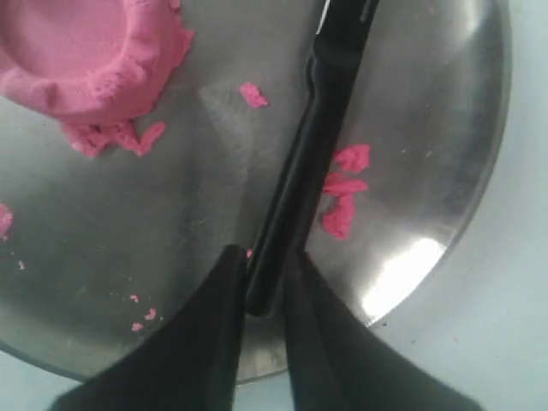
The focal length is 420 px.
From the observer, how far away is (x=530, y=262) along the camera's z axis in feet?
0.712

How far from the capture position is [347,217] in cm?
17.9

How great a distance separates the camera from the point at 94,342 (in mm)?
170

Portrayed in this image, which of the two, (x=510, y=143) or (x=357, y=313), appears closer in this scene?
(x=357, y=313)

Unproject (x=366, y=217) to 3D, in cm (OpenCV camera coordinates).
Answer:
(4.0, 1.3, 18.1)

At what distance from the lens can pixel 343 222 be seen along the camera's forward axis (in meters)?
0.179

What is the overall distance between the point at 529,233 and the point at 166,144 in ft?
0.600

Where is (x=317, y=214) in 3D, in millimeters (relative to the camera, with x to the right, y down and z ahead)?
(18, 12, 177)

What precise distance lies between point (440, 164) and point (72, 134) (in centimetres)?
14.9

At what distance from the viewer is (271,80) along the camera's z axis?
0.170 metres

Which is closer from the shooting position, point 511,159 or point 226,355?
point 226,355

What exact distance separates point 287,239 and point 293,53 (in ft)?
0.245

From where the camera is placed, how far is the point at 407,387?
0.062 metres

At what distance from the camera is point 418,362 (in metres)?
0.066

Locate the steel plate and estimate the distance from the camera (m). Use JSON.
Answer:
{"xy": [446, 171], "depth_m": 0.184}

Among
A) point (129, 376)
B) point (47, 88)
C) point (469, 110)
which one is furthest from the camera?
point (469, 110)

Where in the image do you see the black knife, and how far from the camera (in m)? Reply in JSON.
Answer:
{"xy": [319, 120], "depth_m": 0.162}

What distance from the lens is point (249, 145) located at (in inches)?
6.75

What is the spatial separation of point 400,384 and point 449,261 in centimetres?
16.3
